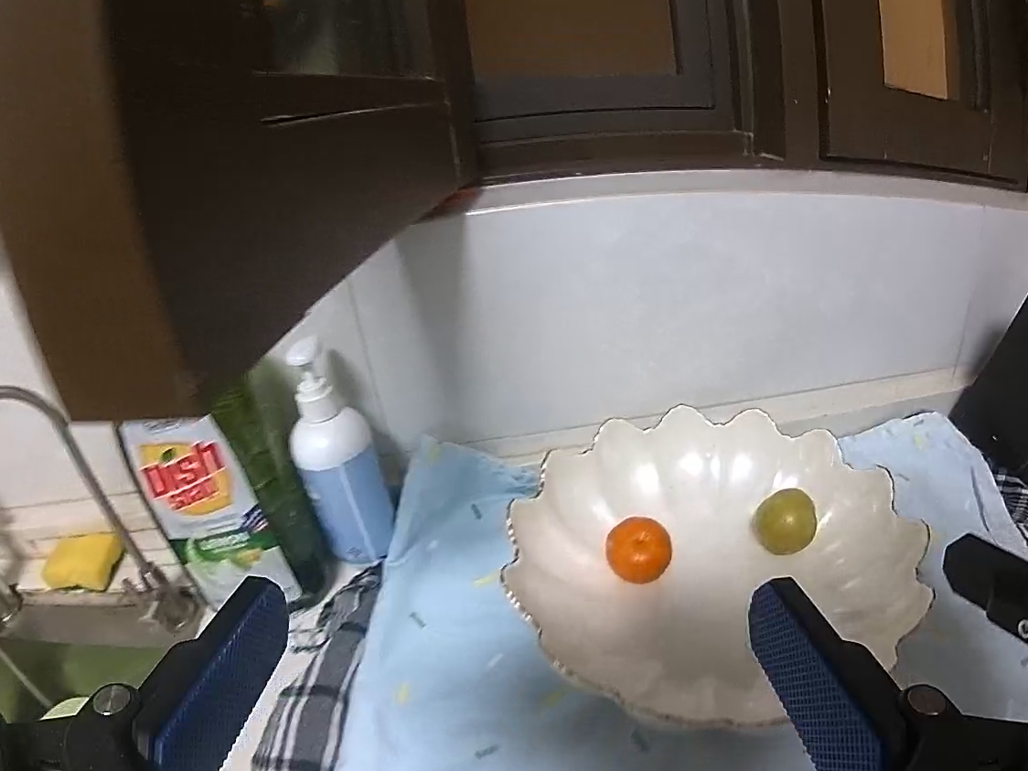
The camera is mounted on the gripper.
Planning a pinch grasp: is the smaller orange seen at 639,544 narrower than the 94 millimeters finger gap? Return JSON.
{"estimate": true}
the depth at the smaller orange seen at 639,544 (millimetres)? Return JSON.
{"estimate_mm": 369}
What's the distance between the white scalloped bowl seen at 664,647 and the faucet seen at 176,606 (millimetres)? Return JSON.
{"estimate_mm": 401}
